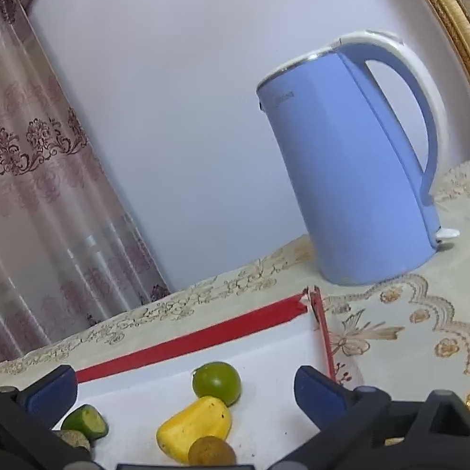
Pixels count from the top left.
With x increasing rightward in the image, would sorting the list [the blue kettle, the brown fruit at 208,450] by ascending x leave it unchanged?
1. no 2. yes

1.

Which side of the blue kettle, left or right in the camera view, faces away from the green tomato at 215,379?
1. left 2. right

2.

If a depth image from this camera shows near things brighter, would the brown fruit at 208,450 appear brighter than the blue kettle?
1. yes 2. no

1.

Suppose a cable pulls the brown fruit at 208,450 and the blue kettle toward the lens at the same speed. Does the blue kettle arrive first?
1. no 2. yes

1.

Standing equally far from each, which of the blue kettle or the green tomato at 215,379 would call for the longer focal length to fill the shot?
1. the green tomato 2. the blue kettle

1.

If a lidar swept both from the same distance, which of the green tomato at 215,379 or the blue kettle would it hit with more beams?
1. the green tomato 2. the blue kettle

2.

